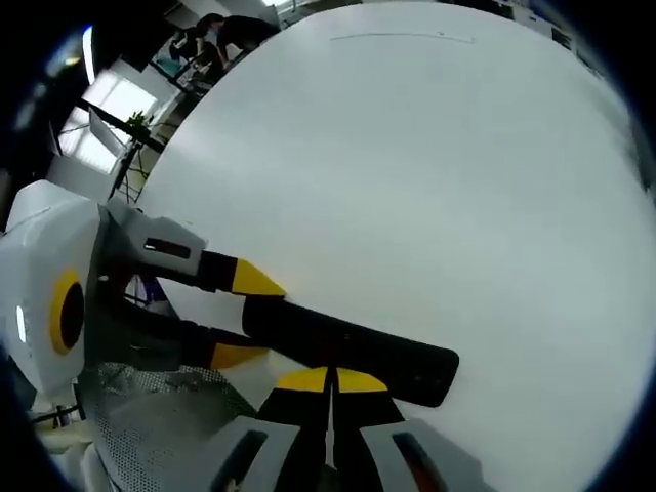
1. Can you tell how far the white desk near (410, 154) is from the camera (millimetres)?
150 millimetres
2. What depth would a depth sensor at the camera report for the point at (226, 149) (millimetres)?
263 millimetres
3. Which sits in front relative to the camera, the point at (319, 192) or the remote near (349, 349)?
The remote near (349, 349)
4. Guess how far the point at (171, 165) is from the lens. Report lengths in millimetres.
367 millimetres
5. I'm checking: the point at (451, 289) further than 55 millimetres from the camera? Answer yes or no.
Yes
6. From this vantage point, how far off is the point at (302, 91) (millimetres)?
229 millimetres
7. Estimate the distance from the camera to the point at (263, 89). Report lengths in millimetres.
281 millimetres
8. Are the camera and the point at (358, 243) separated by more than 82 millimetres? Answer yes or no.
Yes
